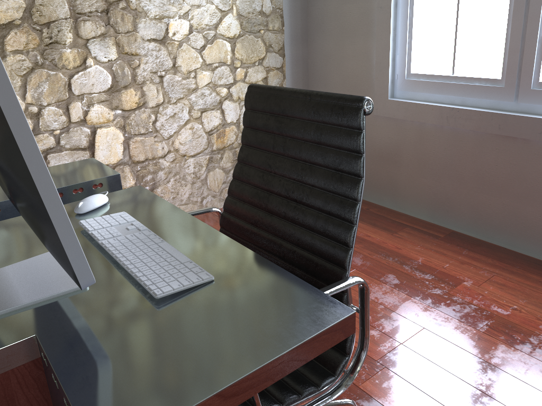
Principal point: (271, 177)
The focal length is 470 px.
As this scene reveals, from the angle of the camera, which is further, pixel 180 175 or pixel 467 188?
pixel 180 175

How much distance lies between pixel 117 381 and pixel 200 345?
0.12 meters

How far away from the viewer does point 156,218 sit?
1.17 metres

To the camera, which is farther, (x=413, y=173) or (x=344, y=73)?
(x=344, y=73)

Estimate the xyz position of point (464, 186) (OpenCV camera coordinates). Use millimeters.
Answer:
(1084, 56, 2620)

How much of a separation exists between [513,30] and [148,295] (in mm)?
2219

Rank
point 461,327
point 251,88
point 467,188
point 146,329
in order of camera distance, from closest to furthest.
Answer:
point 146,329 → point 251,88 → point 461,327 → point 467,188

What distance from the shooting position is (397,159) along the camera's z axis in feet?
9.67

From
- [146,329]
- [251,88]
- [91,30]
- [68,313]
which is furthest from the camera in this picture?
[91,30]

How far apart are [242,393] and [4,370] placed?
0.39 metres

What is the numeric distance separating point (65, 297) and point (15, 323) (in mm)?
90

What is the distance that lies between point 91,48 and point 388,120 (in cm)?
177

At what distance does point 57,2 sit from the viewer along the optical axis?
7.47 ft

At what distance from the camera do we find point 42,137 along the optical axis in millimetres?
2367

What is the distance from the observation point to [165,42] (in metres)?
2.66

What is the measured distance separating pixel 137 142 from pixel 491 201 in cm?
198

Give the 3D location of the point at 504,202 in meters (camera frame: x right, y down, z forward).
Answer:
(1.23, 0.13, 2.46)

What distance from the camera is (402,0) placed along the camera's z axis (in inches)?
108

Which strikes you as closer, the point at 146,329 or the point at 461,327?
the point at 146,329

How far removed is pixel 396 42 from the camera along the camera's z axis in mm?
2849

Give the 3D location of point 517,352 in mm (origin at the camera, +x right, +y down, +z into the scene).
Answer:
(897, 640, 1702)

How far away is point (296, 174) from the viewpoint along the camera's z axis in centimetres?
117

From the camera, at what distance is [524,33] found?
7.43ft
